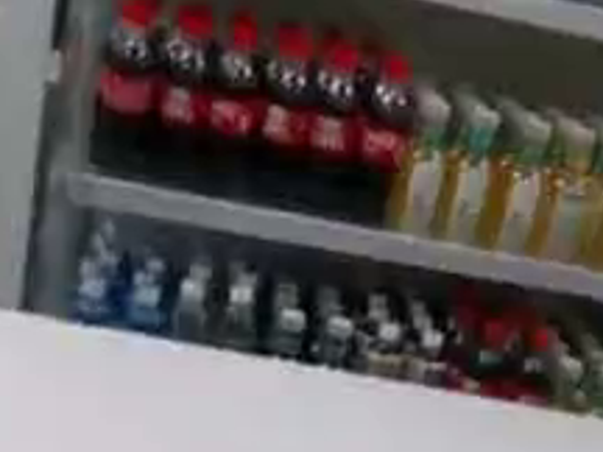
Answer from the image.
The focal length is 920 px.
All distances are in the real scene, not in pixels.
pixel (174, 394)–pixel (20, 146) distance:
137.8 cm
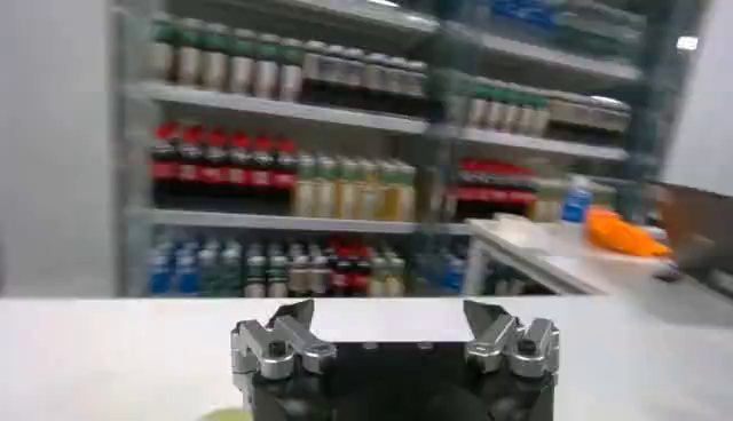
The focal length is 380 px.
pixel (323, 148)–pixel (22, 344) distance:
123.4 cm
